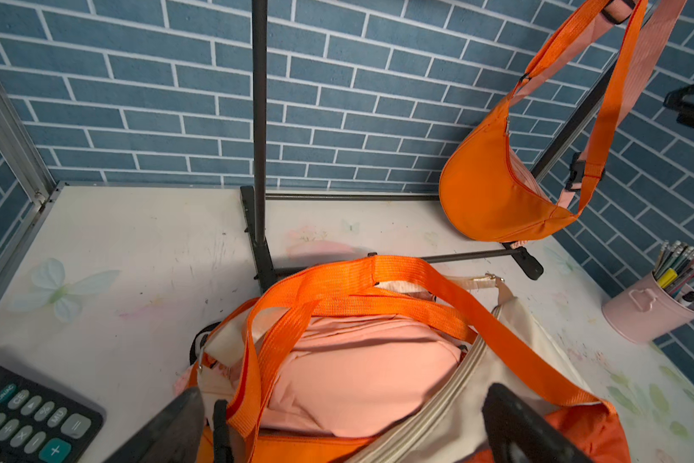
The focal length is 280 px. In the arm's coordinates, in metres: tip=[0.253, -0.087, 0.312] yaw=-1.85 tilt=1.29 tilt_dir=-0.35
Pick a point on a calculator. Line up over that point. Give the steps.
Calculator: at (13, 416)
Spot straight below the gripper: below the image
Gap right in the image: about -0.265 m
Gap up in the image: about 0.050 m
Image right, in the arm's axes = (cos(yaw), sin(yaw)) = (cos(-1.85), sin(-1.85)) = (-0.276, -0.961)
Image up, in the arm's axes = (-sin(yaw), cos(yaw)) = (0.961, -0.276)
Move = gap right * image right + gap up * image up = -0.265 * (-0.276, -0.961) + 0.050 * (0.961, -0.276) = (0.121, 0.241) m
New position = tip + move = (0.253, -0.087) + (0.121, 0.241) = (0.374, 0.154) m
Length of the move = sqrt(0.121^2 + 0.241^2) = 0.270 m
Lined up already (within 0.02 m)? 0.270 >= 0.02, so no
